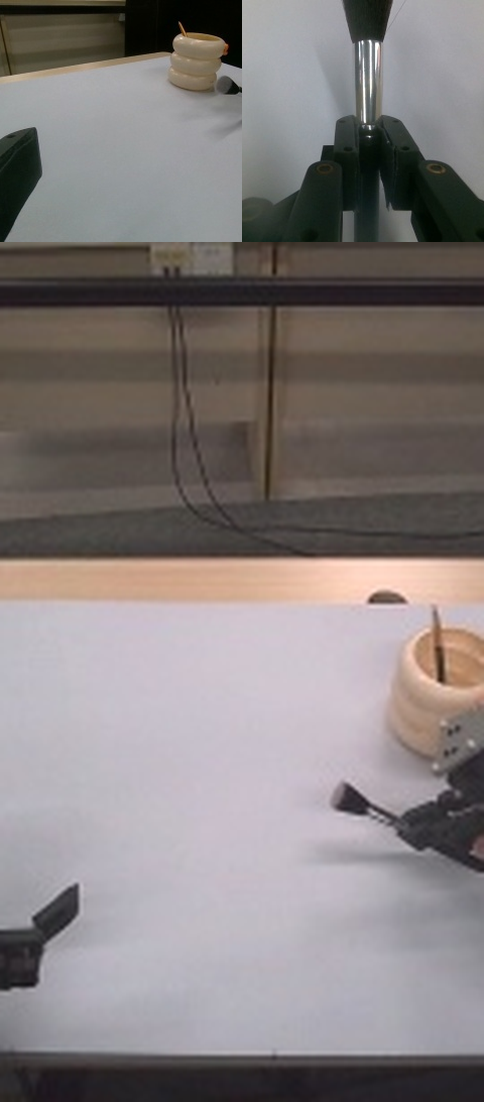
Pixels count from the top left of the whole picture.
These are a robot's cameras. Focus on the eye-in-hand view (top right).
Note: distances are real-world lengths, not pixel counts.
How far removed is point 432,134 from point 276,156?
0.339ft

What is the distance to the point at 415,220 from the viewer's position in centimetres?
7.4

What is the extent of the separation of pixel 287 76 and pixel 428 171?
128 mm

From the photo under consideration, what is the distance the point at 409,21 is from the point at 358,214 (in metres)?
0.149

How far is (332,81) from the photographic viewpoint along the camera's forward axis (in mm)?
158

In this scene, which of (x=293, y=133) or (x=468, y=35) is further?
(x=468, y=35)

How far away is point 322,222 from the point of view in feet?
0.156

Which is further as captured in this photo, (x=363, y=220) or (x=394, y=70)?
(x=394, y=70)

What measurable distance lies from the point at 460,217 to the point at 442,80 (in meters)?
0.125

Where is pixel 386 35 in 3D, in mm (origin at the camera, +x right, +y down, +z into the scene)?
(18, -66, 170)

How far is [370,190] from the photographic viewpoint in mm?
94

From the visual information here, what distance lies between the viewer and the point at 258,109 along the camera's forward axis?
15.1 centimetres

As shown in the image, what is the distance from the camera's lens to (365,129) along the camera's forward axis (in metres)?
0.096

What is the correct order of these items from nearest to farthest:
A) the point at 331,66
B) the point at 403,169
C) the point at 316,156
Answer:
the point at 403,169
the point at 316,156
the point at 331,66

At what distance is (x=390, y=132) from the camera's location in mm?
88

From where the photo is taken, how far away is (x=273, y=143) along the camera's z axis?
5.65 inches

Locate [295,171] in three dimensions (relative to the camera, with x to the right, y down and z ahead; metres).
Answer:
(-0.044, 0.032, 0.139)
